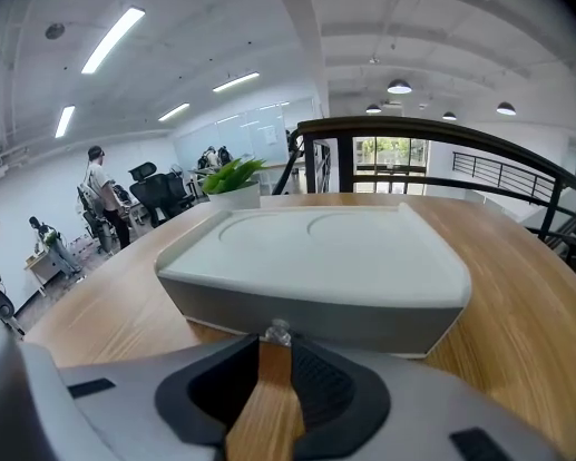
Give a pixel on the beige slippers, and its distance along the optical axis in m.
Can't see any beige slippers.
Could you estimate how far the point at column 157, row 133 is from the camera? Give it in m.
4.15
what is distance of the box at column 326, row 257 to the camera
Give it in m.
0.13
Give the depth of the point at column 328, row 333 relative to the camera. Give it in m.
0.11
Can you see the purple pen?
Nope.
